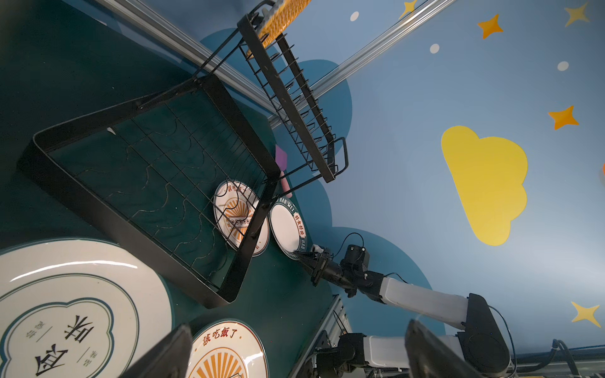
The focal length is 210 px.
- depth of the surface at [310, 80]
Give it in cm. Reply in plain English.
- Relative to the camera, the surface at [310, 80] sits at a depth of 79.0 centimetres.
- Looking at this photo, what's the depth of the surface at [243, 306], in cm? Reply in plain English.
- The range from the camera to the surface at [243, 306] is 42.6 centimetres.
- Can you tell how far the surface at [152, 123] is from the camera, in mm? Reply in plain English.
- From the lens, the surface at [152, 123] is about 383 millimetres away.
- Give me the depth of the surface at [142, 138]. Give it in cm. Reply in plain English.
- Measured from the camera, the surface at [142, 138] is 35.7 centimetres away.
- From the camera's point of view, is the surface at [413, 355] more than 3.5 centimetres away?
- yes
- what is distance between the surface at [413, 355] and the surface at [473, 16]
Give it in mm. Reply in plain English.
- Measured point to point, the surface at [413, 355] and the surface at [473, 16] are 917 millimetres apart.
